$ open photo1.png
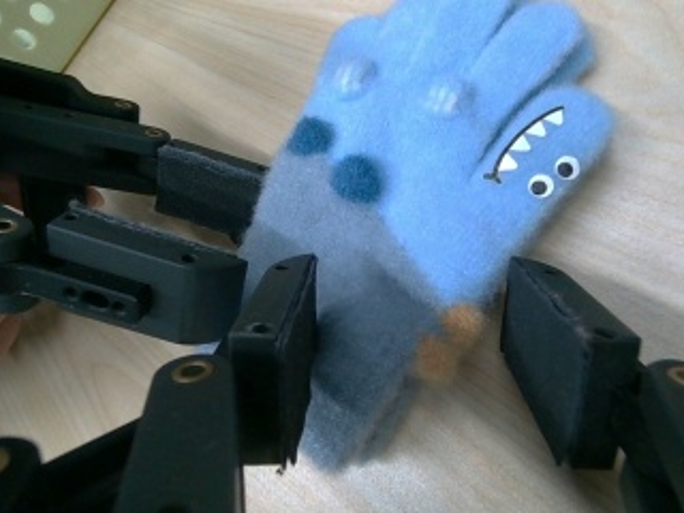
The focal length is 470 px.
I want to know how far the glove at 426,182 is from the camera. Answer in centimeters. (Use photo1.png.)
around 11.6 centimetres
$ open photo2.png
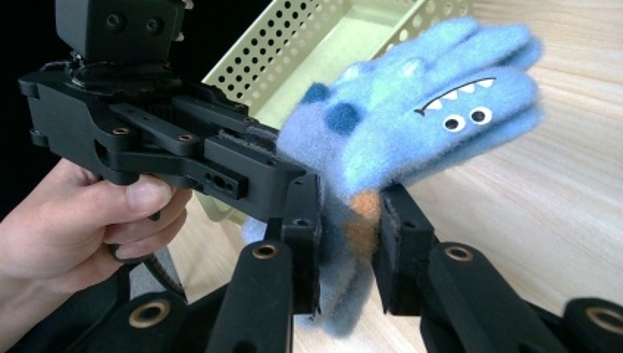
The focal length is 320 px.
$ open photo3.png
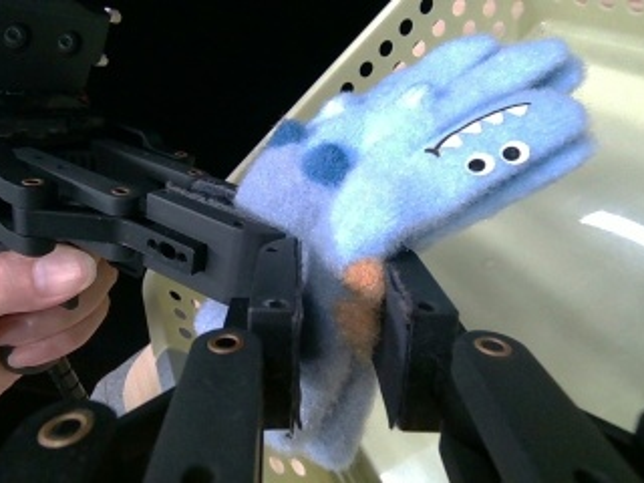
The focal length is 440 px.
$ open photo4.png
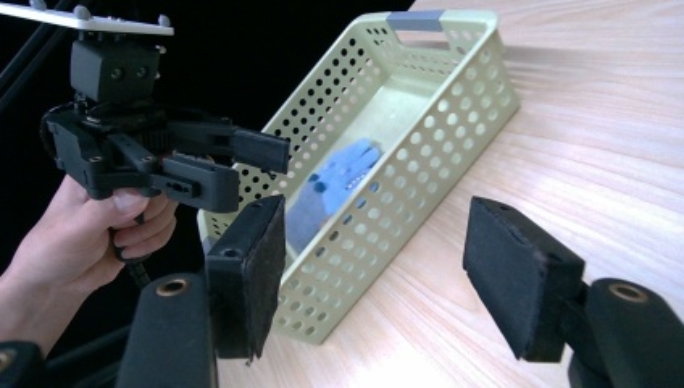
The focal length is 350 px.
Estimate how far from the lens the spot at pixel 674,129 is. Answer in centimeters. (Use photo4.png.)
around 20.8 centimetres
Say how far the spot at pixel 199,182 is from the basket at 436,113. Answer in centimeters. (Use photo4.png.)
around 16.3 centimetres
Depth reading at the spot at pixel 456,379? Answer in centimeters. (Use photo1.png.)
around 11.6 centimetres
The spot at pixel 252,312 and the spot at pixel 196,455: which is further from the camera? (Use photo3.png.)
the spot at pixel 252,312
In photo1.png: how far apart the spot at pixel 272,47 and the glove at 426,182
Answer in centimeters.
around 10.2 centimetres
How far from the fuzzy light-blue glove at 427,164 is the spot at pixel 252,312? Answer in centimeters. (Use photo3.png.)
around 4.8 centimetres
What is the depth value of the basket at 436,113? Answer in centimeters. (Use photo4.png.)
around 24.8 centimetres
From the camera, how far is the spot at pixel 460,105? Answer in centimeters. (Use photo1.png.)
around 11.5 centimetres
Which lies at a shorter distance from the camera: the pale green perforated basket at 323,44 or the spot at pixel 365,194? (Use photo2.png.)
the spot at pixel 365,194
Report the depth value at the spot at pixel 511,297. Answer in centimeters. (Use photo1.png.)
around 9.9 centimetres
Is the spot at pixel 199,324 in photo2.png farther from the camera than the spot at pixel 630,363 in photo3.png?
no
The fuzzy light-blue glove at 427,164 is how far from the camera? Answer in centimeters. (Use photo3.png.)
around 9.1 centimetres
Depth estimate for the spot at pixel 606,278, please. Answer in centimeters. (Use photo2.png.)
around 17.2 centimetres
